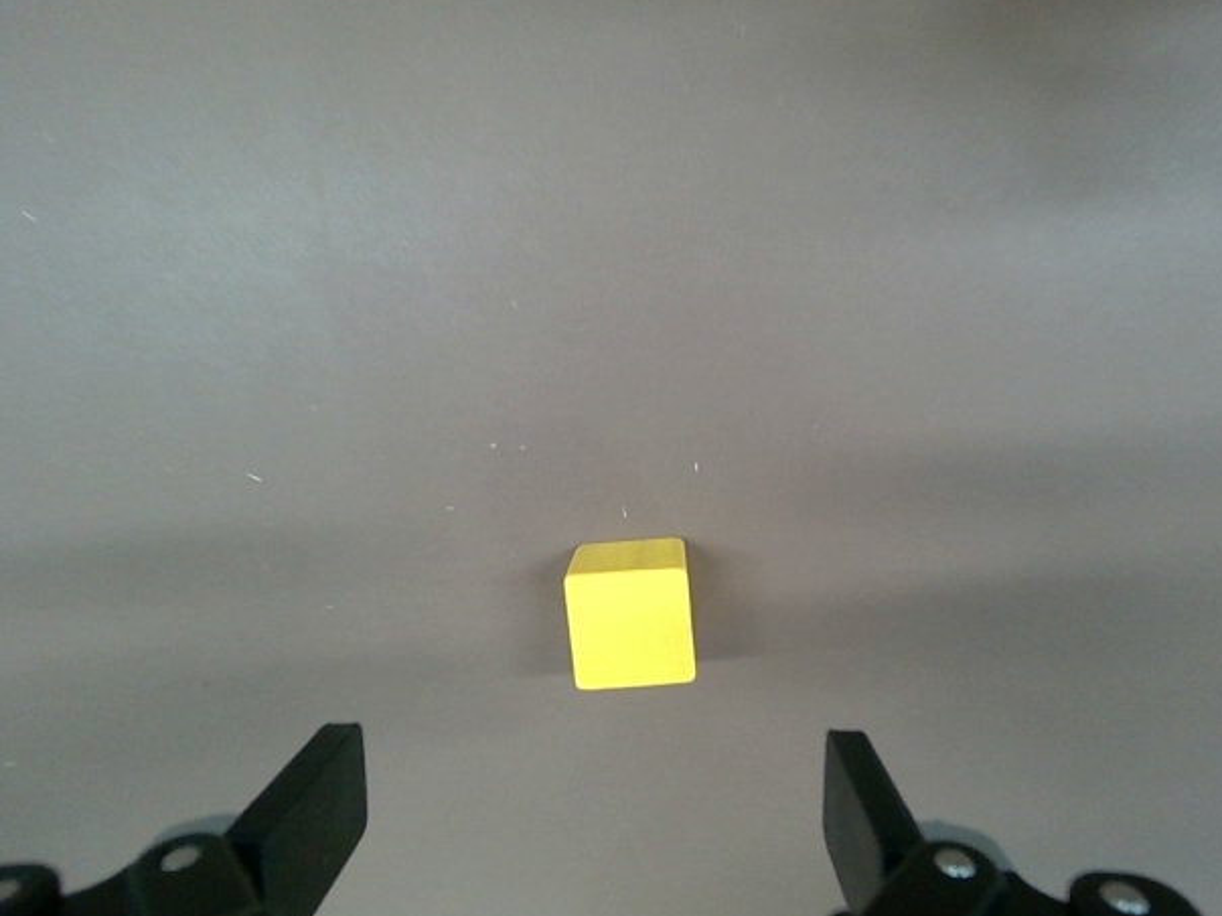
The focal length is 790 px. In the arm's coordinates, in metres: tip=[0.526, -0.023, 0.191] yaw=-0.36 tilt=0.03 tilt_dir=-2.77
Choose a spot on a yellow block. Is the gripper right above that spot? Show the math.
Yellow block: at (623, 586)
Where the gripper would land: (631, 558)
Offset right in the picture ≈ -0.003 m
Offset up in the picture ≈ -0.009 m
Picture right, in the arm's axes = (cos(yaw), sin(yaw)) = (cos(-0.36), sin(-0.36)) = (0.936, -0.352)
Picture up, in the arm's axes = (-sin(yaw), cos(yaw)) = (0.352, 0.936)
Move = offset right * picture right + offset up * picture up = -0.003 * (0.936, -0.352) + (-0.009) * (0.352, 0.936) = (-0.006, -0.007) m
Target = tip + move = (0.526, -0.023) + (-0.006, -0.007) = (0.520, -0.030) m
Distance to move = sqrt((-0.006)^2 + (-0.007)^2) = 0.009 m
Lined up (within 0.02 m)? 0.009 < 0.02, so yes
